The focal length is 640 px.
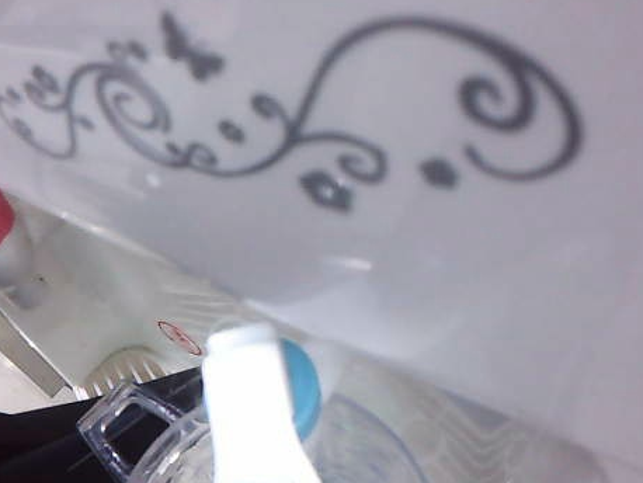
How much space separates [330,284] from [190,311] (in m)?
0.193

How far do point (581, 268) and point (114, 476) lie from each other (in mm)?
154

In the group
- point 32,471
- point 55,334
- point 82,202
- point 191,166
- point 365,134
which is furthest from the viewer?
point 55,334

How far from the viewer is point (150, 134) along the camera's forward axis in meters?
0.081

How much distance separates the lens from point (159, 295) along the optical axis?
0.899 feet

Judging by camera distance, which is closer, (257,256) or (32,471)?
(257,256)

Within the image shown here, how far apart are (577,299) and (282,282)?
42 millimetres

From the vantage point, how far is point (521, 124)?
51 millimetres

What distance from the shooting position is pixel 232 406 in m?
0.107

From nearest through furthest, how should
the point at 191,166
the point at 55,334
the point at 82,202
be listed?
the point at 191,166 < the point at 82,202 < the point at 55,334

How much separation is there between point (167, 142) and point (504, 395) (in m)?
0.054

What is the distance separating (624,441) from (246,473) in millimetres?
53

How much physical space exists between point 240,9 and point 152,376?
30.0 centimetres

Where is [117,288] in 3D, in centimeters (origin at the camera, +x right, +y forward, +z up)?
(-9.5, 29.4, -2.2)

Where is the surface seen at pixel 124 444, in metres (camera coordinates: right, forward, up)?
(-0.057, 0.182, -0.058)

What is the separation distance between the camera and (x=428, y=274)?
0.236 ft

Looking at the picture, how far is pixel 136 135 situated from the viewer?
8.3 centimetres

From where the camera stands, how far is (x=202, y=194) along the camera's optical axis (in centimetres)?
8.5

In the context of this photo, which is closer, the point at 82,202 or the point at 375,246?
the point at 375,246

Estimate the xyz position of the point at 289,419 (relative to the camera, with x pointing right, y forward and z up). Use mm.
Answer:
(-5, 106, -30)

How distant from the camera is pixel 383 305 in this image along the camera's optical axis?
0.267ft

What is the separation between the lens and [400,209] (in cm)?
6.6

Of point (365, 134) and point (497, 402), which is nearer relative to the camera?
point (365, 134)
